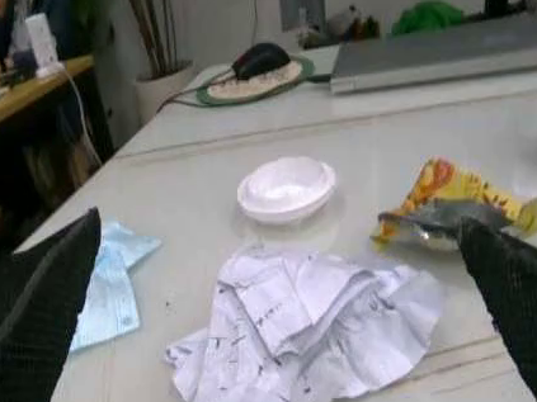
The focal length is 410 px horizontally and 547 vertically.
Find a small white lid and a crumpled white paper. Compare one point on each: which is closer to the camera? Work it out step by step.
Small white lid: at (286, 185), depth: about 42.4 cm
Crumpled white paper: at (307, 331), depth: about 21.6 cm
Depths: 21.6 < 42.4
Closer: crumpled white paper
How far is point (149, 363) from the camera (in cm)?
28.2
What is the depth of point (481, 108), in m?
0.461
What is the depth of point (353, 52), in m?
0.688
